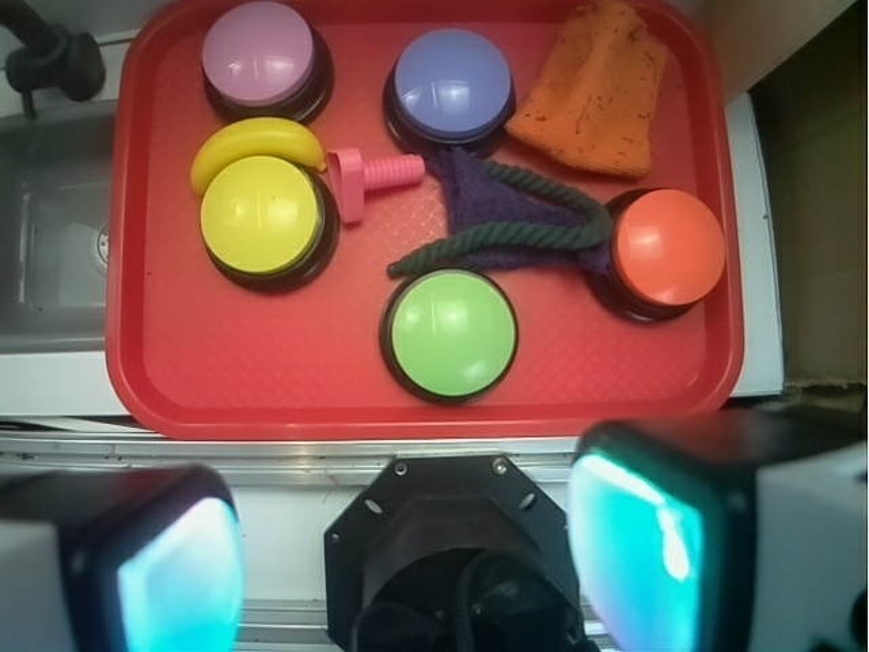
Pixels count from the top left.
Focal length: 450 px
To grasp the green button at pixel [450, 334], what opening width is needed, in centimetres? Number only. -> 8.3
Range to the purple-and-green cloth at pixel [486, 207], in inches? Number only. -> 11.1
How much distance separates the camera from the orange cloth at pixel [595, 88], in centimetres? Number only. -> 26.3
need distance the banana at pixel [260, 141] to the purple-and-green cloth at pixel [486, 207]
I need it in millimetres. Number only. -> 148
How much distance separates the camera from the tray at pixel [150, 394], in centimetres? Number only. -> 29.8
